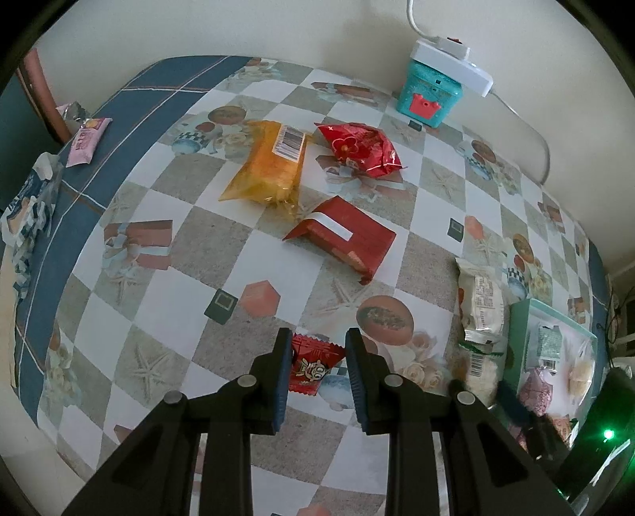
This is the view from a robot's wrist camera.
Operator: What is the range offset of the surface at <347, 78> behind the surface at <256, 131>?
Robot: Depth-wise, the surface at <347, 78> exceeds the surface at <256, 131> by 105 millimeters.
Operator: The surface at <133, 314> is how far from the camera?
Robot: The estimated depth of the surface at <133, 314> from the camera is 163 millimeters.
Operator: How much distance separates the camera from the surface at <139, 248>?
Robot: Measured from the camera, the surface at <139, 248> is 181 millimeters away.
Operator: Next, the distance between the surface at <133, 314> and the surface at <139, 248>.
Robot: The distance from the surface at <133, 314> to the surface at <139, 248> is 61 millimeters.
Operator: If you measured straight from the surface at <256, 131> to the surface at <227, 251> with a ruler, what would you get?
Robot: The surface at <227, 251> lies at a distance from the surface at <256, 131> of about 114 millimeters.
